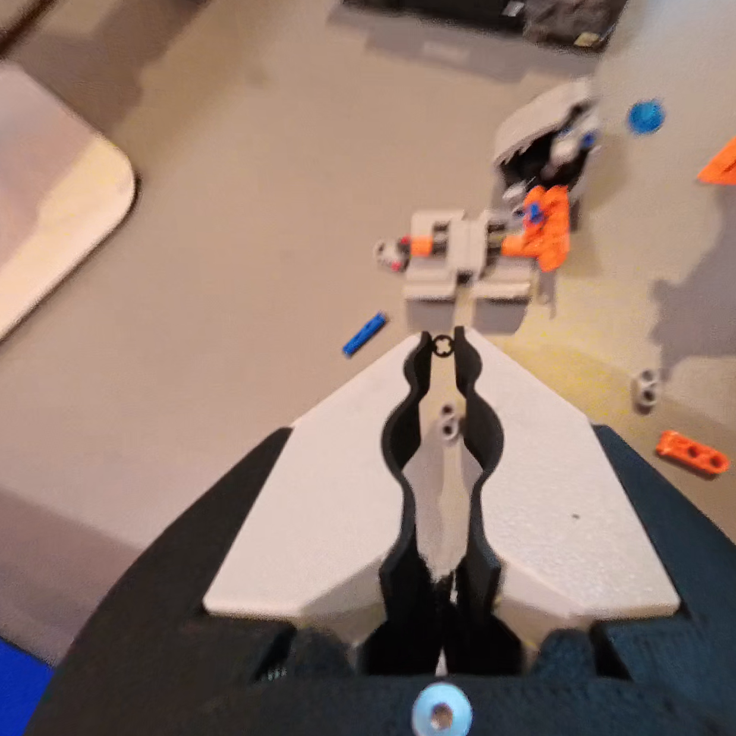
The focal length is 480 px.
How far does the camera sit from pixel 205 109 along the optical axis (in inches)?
11.47

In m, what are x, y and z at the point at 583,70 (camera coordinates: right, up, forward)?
(0.110, 0.147, 0.227)

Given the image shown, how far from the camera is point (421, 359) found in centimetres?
12.1

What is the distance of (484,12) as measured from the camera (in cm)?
23.6

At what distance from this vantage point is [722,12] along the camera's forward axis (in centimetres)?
21.4

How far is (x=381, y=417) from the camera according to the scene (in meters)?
0.10

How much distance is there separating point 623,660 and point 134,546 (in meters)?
0.21

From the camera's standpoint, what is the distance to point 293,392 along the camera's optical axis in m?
0.22

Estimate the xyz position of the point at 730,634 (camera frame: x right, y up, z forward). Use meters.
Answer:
(0.046, -0.034, 0.052)

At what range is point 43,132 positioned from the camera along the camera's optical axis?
316mm

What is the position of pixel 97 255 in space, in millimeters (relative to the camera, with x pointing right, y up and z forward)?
(-134, 57, 280)

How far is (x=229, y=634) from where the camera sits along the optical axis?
0.207 ft

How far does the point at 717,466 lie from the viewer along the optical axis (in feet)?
0.50
